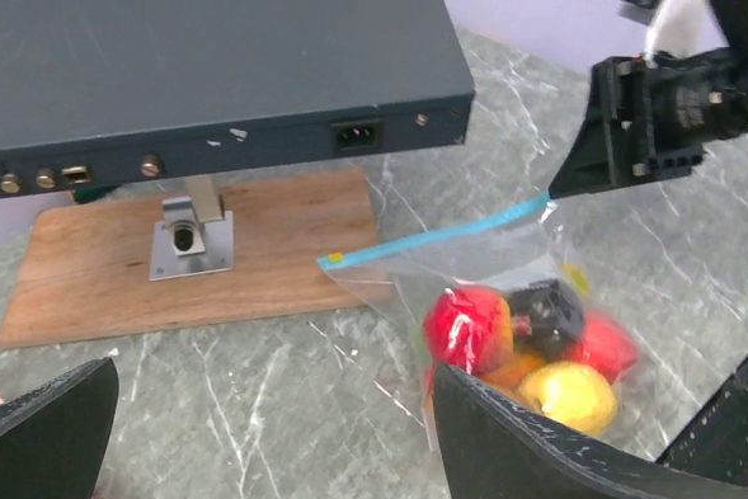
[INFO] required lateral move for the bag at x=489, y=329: right
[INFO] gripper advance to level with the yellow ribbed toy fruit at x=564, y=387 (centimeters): 13.4
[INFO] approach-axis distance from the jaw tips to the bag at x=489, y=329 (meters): 0.178
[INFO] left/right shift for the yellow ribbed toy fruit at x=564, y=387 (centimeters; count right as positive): 20.7
